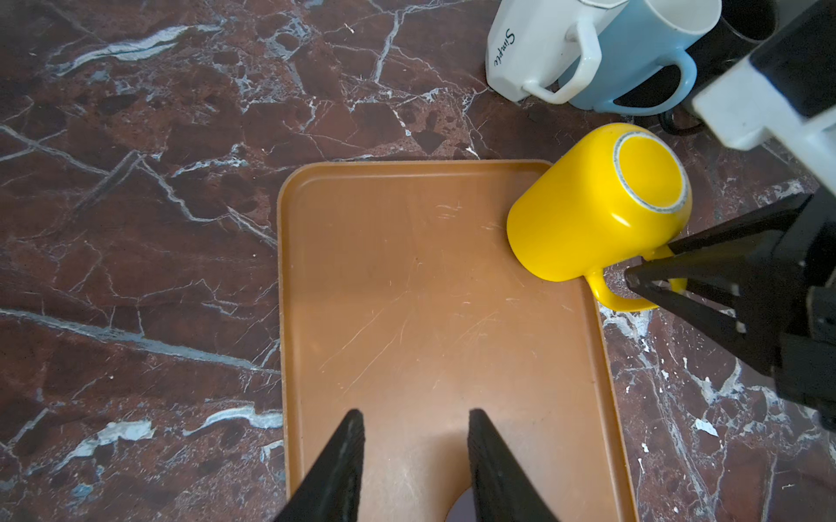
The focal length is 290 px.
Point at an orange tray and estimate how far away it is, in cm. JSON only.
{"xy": [425, 330], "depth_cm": 24.4}
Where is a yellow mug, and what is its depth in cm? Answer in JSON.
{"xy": [605, 209], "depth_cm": 17.3}
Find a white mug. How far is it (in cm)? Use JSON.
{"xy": [541, 33], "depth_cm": 22.1}
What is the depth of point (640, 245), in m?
0.179
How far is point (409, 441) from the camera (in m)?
0.228
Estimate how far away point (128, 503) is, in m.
0.192
